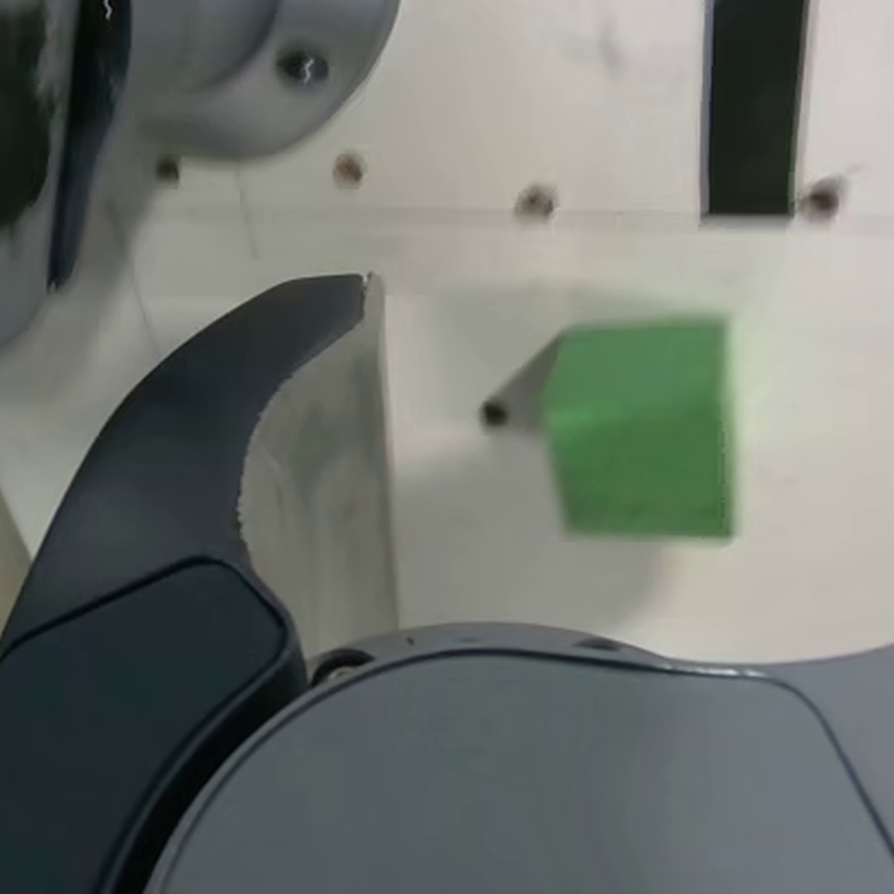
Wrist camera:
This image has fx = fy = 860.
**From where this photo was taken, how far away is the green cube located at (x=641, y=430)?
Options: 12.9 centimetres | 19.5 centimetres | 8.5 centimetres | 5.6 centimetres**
19.5 centimetres

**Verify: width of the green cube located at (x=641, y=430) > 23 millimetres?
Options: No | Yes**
Yes

